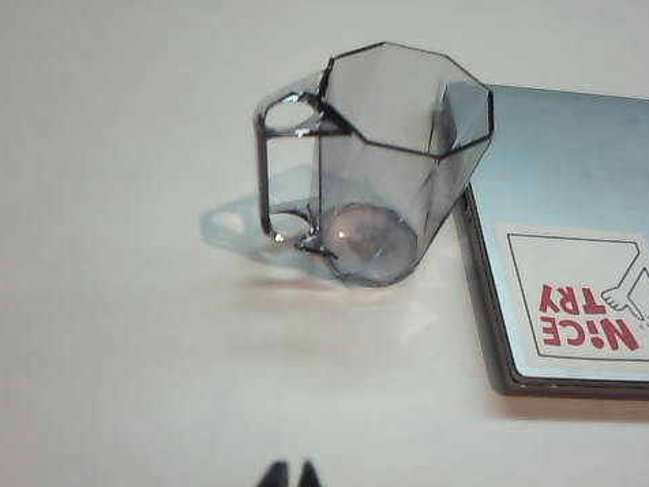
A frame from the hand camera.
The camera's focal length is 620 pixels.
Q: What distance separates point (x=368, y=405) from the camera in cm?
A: 28.5 cm
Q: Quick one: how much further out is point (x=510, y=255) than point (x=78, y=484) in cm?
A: 7.8 cm
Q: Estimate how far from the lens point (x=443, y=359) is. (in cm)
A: 30.6 cm
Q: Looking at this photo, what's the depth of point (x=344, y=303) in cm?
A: 32.0 cm
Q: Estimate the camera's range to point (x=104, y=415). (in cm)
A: 26.9 cm
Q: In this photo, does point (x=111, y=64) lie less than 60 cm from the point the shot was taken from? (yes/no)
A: Yes
